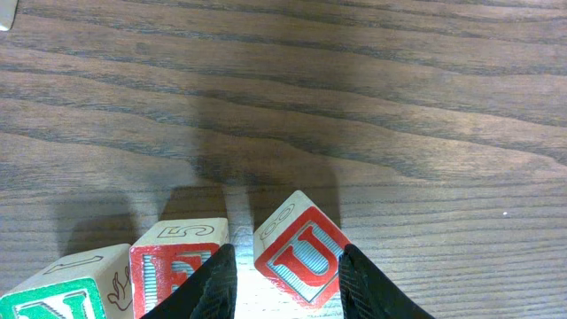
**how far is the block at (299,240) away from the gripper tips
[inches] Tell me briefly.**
Looks like 0.4 inches.

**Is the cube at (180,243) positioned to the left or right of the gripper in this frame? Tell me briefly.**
Looks like left.

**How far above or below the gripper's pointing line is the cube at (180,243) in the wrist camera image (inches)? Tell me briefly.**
Offset is 0.2 inches up.

